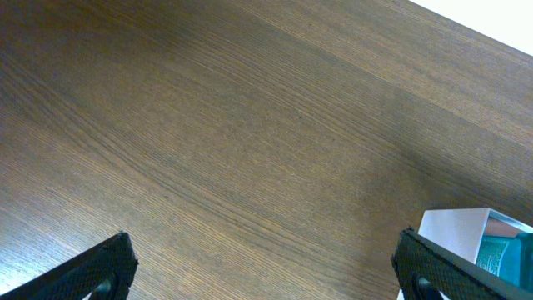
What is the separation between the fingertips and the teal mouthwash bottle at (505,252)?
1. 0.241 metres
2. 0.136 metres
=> 1
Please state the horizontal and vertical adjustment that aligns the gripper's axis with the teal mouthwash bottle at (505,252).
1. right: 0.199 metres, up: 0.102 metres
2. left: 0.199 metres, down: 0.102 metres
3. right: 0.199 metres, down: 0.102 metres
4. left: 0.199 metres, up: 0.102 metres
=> 3
